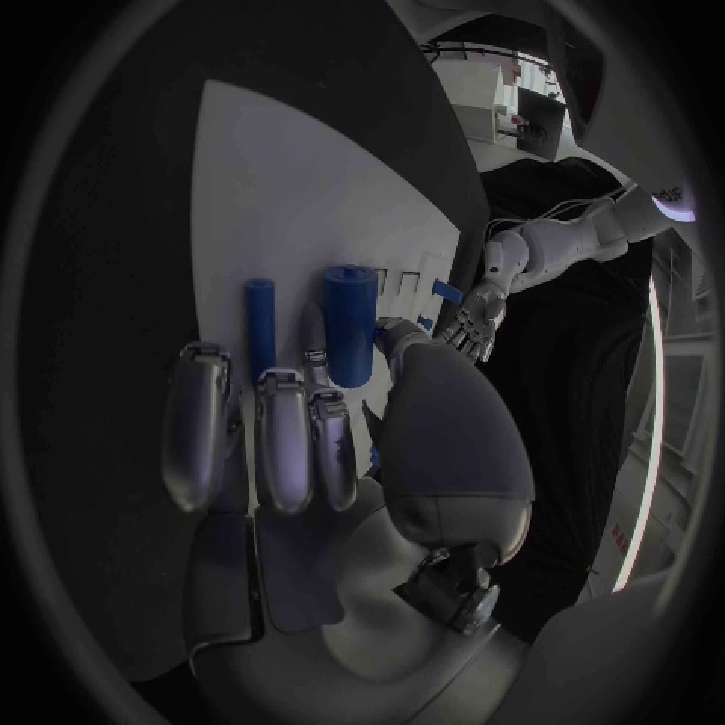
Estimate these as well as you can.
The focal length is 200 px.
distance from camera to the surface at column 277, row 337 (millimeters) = 118
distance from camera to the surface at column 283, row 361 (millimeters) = 129
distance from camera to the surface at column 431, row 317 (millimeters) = 342
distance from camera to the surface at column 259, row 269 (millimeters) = 93
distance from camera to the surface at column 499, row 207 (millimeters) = 912
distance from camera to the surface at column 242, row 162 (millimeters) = 65
